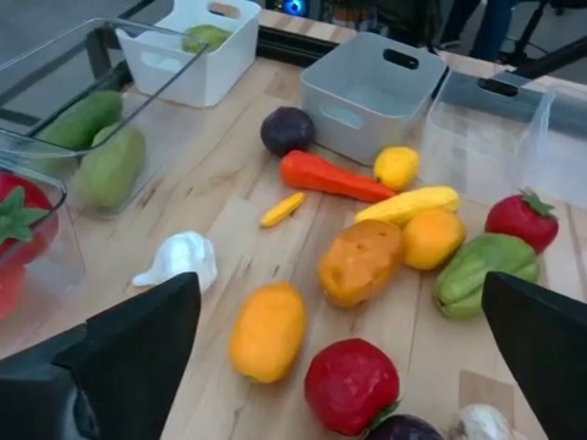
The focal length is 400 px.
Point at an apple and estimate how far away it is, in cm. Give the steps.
Pixel: (351, 385)
Endpoints: (315, 417), (385, 355)
Size in pixels = √((385 − 315)² + (417 − 355)²) = 94 px
Physical size ≈ 6.4 cm
Distance = focal length × physical size ÷ size in pixels = 400 × 6.4 ÷ 94 = 27.2 cm
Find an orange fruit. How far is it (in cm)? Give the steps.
Pixel: (268, 330)
Endpoints: (251, 378), (287, 283)
Size in pixels = √((287 − 251)² + (378 − 283)²) = 102 px
Physical size ≈ 7.7 cm
Distance = focal length × physical size ÷ size in pixels = 400 × 7.7 ÷ 102 = 30.2 cm
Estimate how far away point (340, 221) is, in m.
0.438
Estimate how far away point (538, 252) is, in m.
0.398
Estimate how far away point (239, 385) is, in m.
0.313
